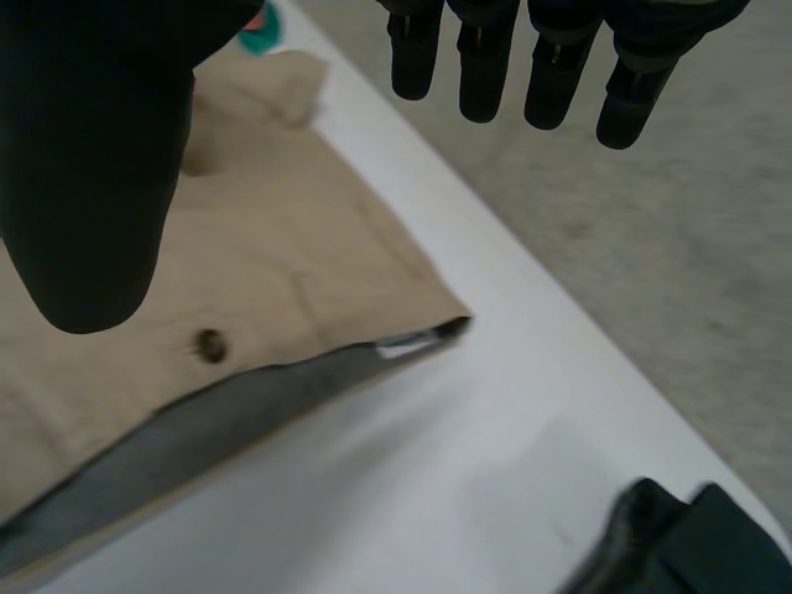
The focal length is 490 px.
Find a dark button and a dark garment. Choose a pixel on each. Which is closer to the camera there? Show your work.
Dark button: pixel (213, 345), depth ≈ 25.5 cm
Dark garment: pixel (668, 545), depth ≈ 29.2 cm
Comparison: 25.5 < 29.2
Closer to the camera: dark button
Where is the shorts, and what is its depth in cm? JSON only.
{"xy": [274, 236], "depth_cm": 33.0}
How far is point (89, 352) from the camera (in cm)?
22.4
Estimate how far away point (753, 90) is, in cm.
50.5
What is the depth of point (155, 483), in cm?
21.2
